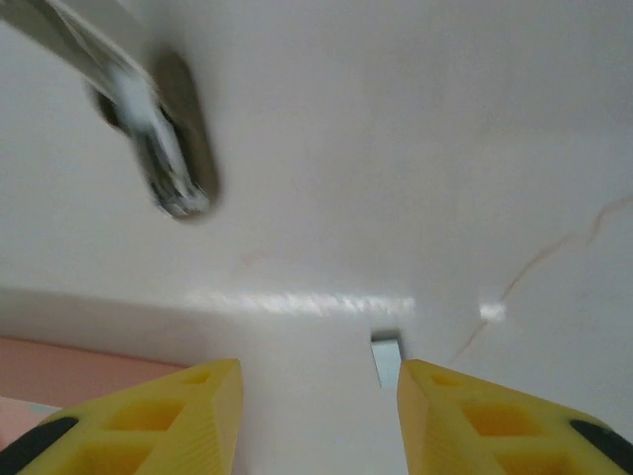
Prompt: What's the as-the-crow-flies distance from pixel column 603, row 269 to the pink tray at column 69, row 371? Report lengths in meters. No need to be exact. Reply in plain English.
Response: The real-world distance between pixel column 603, row 269 and the pink tray at column 69, row 371 is approximately 0.24 m.

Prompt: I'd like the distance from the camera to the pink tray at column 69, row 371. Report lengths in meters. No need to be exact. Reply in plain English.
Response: The pink tray at column 69, row 371 is at a depth of 0.19 m.

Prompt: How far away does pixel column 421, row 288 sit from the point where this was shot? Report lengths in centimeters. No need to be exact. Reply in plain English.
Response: The range from the camera to pixel column 421, row 288 is 16 cm.

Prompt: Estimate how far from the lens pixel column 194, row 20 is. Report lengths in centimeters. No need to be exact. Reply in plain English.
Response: In camera coordinates, pixel column 194, row 20 has a depth of 14 cm.

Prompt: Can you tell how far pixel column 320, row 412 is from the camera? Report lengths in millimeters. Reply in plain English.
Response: The depth of pixel column 320, row 412 is 200 mm.

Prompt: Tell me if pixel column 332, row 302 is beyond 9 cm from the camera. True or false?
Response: True.

